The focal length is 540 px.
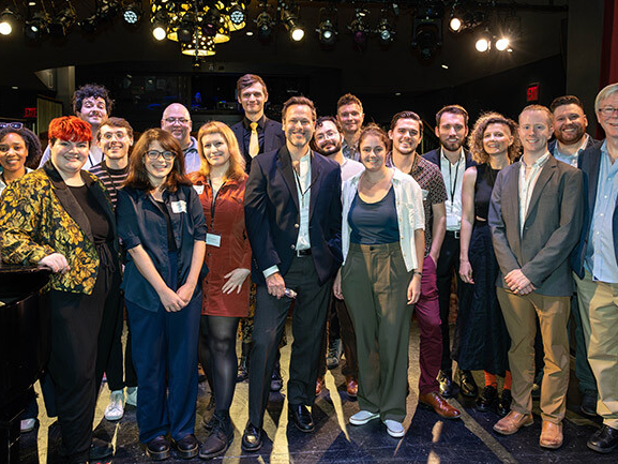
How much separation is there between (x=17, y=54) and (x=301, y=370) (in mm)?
12300

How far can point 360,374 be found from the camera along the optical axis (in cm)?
347

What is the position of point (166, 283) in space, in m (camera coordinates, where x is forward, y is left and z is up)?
(2.89, 0.77, -0.28)

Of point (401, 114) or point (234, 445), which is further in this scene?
point (401, 114)

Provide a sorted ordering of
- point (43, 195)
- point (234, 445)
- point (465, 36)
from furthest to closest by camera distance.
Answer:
1. point (465, 36)
2. point (234, 445)
3. point (43, 195)

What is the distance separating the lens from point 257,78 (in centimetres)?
424

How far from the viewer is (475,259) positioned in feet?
12.3

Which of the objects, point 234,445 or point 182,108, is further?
point 182,108

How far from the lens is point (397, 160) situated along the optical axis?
3.82 metres

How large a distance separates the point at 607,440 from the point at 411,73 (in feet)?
37.9

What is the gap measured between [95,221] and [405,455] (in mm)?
2158

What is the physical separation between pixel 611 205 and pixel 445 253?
1.11 metres

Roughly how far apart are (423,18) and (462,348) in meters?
6.56

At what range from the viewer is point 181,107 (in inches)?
160

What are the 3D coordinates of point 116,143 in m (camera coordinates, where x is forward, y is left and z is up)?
(3.45, 1.24, 0.57)

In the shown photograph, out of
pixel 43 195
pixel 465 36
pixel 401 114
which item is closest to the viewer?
pixel 43 195

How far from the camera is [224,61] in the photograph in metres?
13.0

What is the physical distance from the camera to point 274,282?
122 inches

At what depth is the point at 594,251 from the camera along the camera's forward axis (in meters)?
3.18

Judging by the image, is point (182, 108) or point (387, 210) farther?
point (182, 108)

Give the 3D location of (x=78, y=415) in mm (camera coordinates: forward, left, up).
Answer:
(2741, 1181, -939)

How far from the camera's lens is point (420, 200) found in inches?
132

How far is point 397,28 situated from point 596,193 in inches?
417
